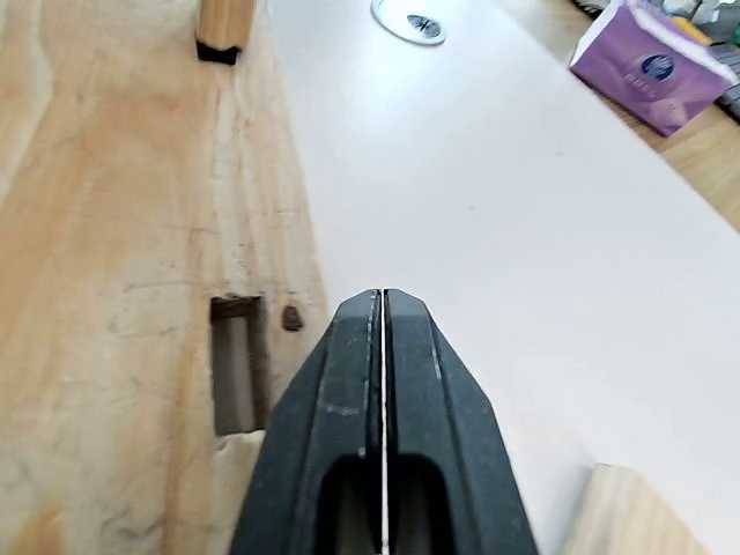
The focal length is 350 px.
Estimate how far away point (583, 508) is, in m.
0.123
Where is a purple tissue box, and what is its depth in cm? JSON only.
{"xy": [636, 57], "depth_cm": 31.3}
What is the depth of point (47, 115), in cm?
12.6
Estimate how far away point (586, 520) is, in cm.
11.8
